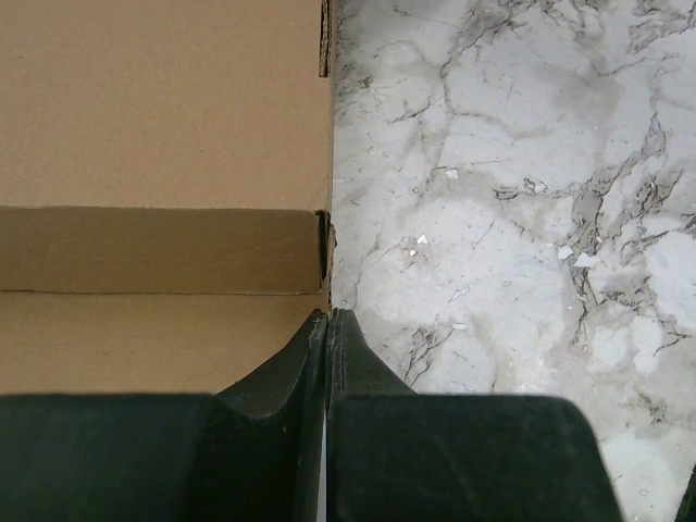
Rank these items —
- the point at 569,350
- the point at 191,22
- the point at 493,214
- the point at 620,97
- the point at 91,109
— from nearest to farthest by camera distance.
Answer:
1. the point at 91,109
2. the point at 191,22
3. the point at 569,350
4. the point at 493,214
5. the point at 620,97

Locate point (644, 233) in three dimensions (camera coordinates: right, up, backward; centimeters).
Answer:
(14.7, 1.7, -21.2)

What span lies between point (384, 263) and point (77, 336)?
5.32 inches

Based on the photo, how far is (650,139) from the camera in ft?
0.78

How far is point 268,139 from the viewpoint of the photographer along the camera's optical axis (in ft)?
0.47

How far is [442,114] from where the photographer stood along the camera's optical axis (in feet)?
0.79

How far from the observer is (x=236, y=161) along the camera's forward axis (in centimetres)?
13.8

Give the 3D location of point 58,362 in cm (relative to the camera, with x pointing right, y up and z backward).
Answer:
(-12.0, -3.9, -17.3)

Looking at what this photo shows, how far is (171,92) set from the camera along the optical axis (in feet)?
0.48

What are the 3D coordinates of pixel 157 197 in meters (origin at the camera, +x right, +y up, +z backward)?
(-0.061, 0.022, -0.133)

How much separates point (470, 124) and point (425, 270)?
0.315 feet

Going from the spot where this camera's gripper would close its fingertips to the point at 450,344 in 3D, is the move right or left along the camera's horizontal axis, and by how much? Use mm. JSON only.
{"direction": "right", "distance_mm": 50}

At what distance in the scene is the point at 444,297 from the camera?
0.19 m

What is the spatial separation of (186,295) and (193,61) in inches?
3.67

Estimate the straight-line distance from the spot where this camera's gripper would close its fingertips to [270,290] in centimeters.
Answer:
4.5

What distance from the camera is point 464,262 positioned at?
7.91 inches

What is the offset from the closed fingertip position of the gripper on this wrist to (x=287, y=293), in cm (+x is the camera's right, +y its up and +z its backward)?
(-2.1, 0.7, -3.7)

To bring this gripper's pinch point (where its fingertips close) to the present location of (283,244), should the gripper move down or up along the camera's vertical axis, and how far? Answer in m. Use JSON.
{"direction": "up", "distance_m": 0.027}

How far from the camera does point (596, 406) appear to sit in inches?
6.88

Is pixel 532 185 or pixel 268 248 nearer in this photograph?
pixel 268 248

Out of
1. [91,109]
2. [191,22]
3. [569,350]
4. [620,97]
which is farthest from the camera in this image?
[620,97]

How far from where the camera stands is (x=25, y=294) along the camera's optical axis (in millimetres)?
183

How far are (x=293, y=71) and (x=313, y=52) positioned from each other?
0.01 meters

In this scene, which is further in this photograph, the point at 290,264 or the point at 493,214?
the point at 493,214

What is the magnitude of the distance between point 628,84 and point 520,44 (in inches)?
2.73

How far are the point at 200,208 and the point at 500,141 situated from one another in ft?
0.56

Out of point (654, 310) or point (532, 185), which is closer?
point (654, 310)
